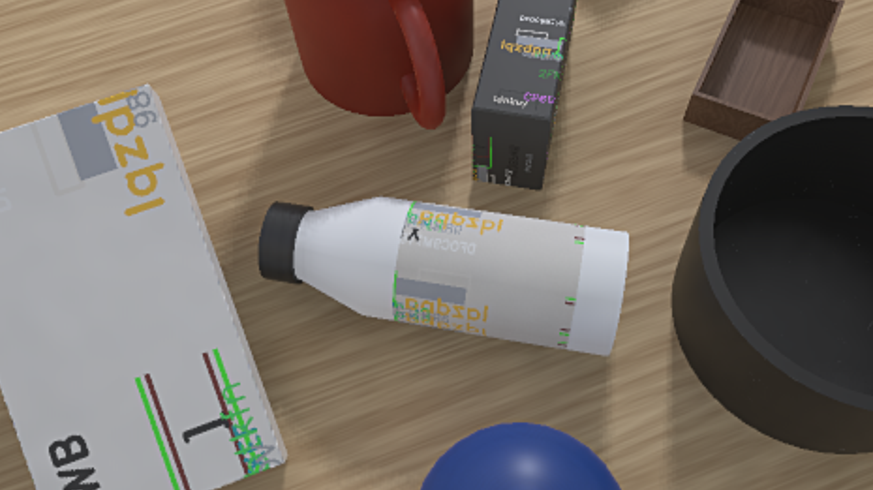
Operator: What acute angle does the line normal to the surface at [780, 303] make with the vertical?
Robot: 0°
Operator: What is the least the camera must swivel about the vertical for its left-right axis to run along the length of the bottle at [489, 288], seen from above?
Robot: 11°
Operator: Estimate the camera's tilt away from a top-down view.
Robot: 28°
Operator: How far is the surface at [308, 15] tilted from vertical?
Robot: 0°
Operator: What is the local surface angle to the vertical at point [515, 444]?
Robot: 49°
